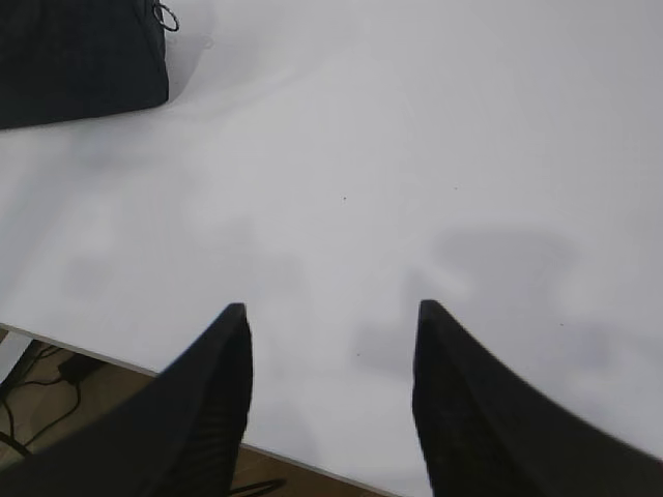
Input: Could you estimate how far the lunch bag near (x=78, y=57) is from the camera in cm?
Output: 43.3
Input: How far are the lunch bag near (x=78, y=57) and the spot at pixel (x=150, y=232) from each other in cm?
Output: 16.3
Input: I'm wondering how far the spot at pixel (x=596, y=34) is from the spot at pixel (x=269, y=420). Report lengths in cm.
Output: 50.9
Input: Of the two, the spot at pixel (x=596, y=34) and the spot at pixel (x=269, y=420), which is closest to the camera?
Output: spot at pixel (x=269, y=420)
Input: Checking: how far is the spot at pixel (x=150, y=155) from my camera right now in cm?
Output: 46.7
